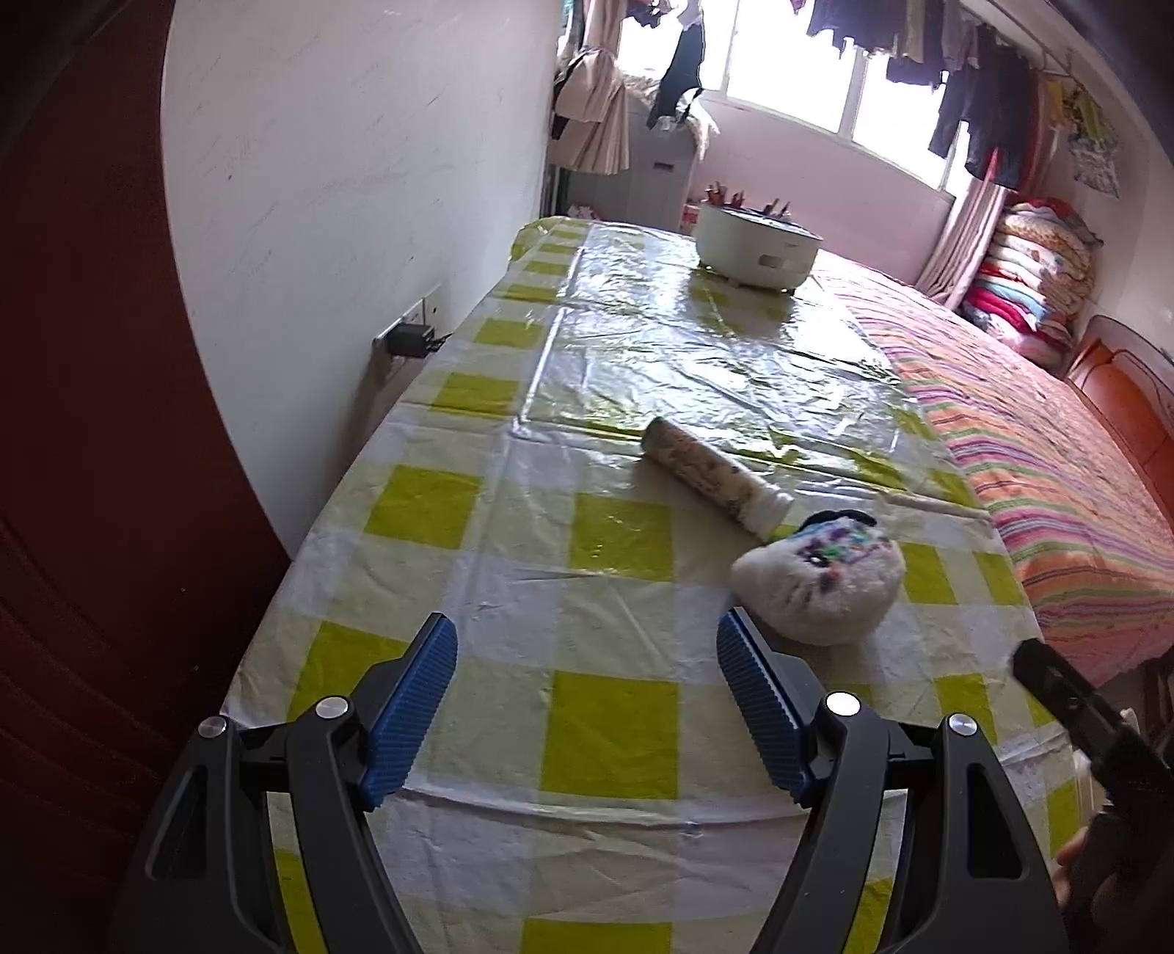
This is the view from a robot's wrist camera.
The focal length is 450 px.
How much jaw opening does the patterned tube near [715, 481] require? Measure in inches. Roughly 1.2 inches
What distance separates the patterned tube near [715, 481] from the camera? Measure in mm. Roughly 261 millimeters
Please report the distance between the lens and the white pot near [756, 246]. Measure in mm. Roughly 570 millimeters
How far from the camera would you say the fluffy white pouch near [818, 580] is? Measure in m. Roughly 0.184 meters
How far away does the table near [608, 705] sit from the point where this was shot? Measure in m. Roughly 0.179 meters
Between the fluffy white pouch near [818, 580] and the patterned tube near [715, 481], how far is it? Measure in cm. Roughly 9.5 centimeters
